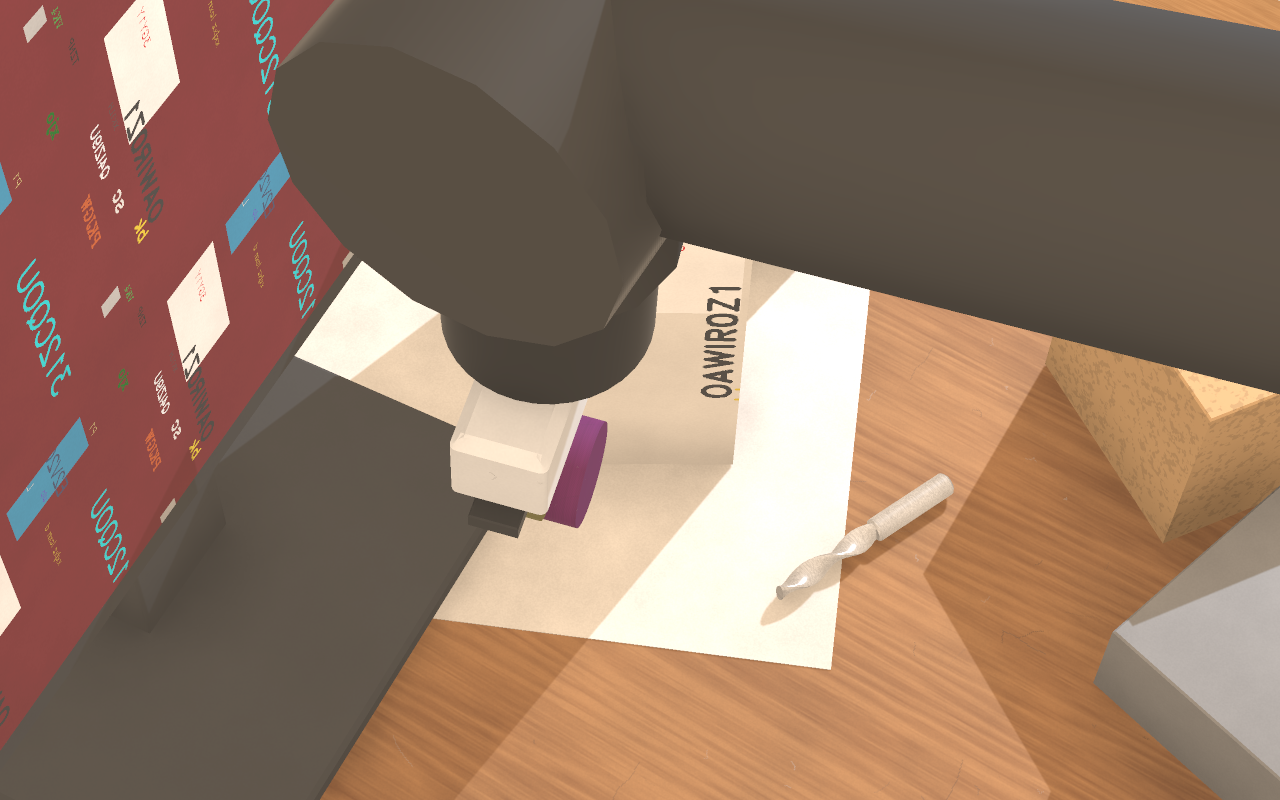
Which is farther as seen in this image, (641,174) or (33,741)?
(33,741)

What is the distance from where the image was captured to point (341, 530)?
96.0 centimetres

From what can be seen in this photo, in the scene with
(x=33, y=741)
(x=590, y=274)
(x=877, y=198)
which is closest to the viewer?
(x=877, y=198)

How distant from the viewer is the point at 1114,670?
921 millimetres

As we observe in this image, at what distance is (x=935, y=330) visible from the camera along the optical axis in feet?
3.385

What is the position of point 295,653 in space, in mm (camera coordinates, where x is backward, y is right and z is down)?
(-929, -131, 97)

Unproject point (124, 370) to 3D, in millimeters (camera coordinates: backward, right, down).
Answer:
(-799, -169, -10)

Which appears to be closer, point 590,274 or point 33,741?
point 590,274

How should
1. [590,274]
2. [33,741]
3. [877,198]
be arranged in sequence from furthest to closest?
[33,741], [590,274], [877,198]

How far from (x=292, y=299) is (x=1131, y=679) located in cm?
34.5

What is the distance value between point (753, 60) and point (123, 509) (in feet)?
1.191

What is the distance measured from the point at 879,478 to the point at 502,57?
1.498 feet

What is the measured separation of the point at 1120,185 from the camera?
522 mm

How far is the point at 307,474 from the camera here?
97.4 centimetres

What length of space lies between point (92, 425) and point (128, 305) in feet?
0.139

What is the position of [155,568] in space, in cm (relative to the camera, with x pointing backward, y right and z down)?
(-91.3, -18.1, 6.3)

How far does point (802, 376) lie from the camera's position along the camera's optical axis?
3.336 feet

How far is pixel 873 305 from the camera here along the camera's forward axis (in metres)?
1.038

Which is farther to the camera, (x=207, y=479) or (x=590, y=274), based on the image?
(x=207, y=479)

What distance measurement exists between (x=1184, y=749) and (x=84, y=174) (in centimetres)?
46.0

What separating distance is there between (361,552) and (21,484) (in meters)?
0.212

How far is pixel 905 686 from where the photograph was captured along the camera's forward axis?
0.938 metres

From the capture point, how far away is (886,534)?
3.175 feet
